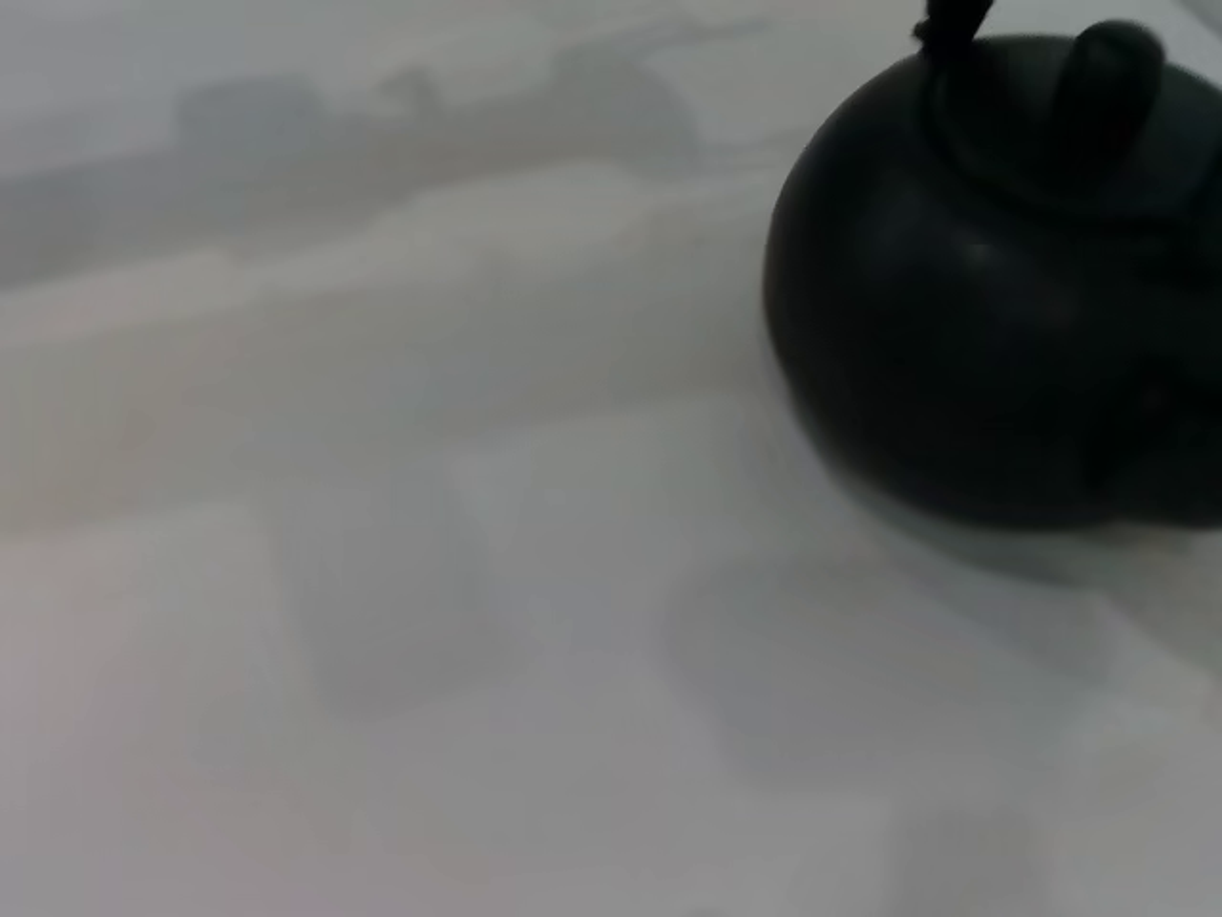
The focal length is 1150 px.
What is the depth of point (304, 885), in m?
0.234
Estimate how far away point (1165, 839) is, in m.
0.243
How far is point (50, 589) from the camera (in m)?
0.281
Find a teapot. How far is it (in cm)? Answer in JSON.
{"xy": [974, 308], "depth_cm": 25.7}
